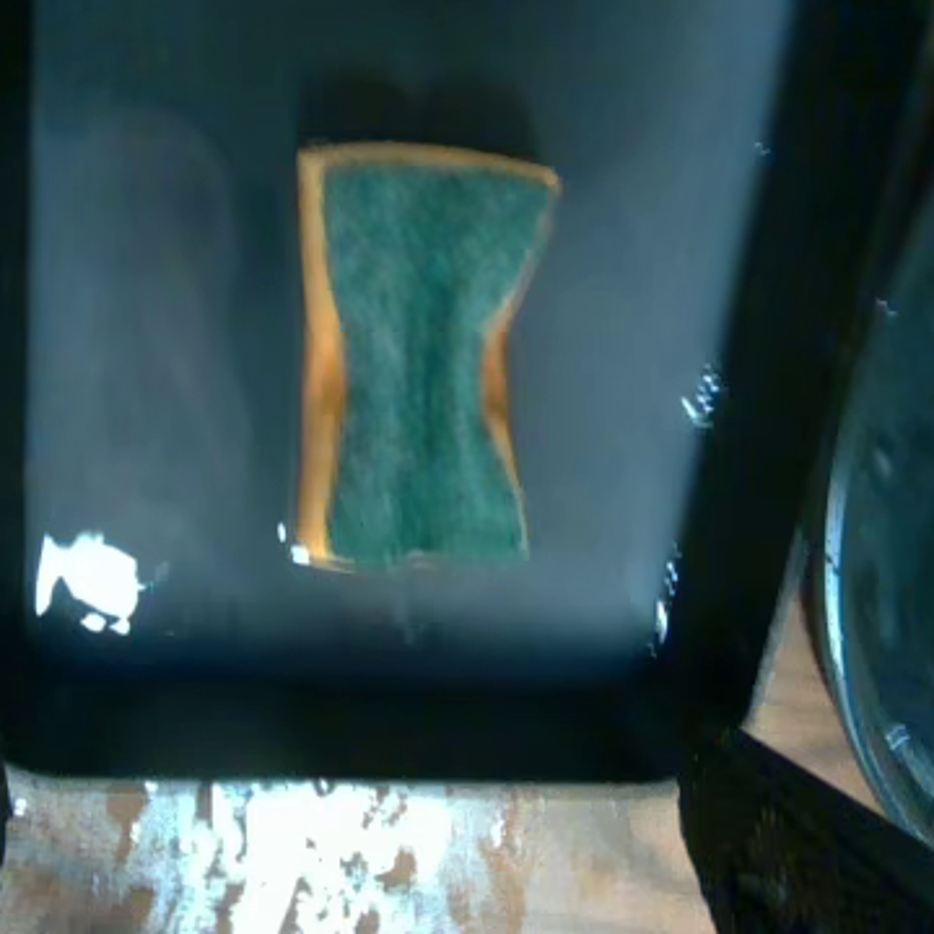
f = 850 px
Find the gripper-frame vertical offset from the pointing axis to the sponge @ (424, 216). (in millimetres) up 43 millimetres
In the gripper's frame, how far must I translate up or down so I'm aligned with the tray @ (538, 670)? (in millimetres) down 84 millimetres
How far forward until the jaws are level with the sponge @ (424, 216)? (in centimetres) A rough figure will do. around 10 centimetres
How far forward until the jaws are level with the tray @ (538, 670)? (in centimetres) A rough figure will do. around 12 centimetres
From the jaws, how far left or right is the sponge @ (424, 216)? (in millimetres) right 16 millimetres
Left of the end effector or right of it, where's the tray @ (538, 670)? right
